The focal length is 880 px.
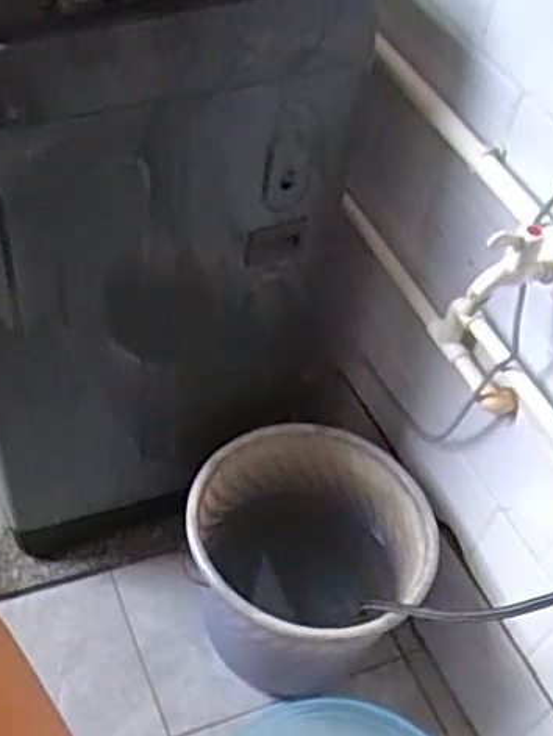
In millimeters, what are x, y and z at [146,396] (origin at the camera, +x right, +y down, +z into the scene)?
(-221, 48, 1474)

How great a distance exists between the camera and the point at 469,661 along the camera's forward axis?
128.2cm

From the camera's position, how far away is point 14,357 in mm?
1400

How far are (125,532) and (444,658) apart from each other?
550mm

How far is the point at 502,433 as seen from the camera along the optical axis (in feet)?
3.72

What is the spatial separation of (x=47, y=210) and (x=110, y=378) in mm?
403

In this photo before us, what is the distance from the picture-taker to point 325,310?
4.286 feet

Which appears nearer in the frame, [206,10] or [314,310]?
[206,10]

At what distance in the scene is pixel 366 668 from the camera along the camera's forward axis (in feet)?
4.59

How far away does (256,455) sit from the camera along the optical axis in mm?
1337

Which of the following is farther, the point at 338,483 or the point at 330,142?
the point at 338,483

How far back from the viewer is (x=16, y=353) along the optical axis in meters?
1.40

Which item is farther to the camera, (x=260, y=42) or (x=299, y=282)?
(x=299, y=282)

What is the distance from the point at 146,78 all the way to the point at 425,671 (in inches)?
38.17

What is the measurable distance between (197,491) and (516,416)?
43.1 cm

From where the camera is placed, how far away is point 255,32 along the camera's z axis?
3.096 feet

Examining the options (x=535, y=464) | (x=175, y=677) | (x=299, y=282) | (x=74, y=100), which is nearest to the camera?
(x=74, y=100)

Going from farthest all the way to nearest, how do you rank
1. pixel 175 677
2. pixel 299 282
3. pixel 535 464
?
pixel 175 677 → pixel 299 282 → pixel 535 464

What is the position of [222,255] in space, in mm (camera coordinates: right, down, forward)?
(-75, -154, 1218)

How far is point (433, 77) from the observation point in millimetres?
1053

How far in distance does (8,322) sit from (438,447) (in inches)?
26.21

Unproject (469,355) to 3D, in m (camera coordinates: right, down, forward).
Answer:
(0.237, -0.014, 1.122)

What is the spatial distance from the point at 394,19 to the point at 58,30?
0.37m
